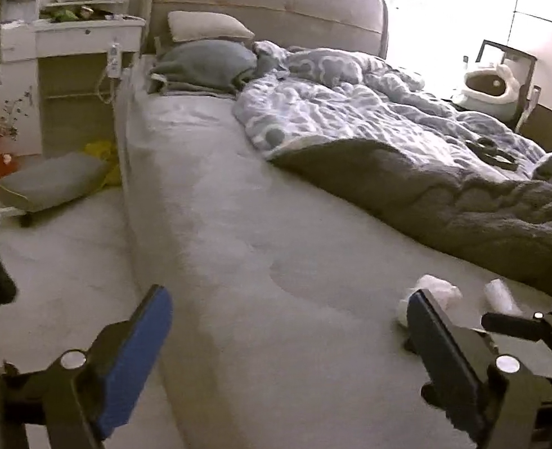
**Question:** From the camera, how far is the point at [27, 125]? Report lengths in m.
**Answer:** 1.20

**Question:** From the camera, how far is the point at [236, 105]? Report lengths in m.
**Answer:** 0.93

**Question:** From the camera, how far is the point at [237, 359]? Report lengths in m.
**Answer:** 0.32

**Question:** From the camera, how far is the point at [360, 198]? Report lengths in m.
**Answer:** 0.56

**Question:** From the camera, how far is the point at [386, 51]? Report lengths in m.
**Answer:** 1.96

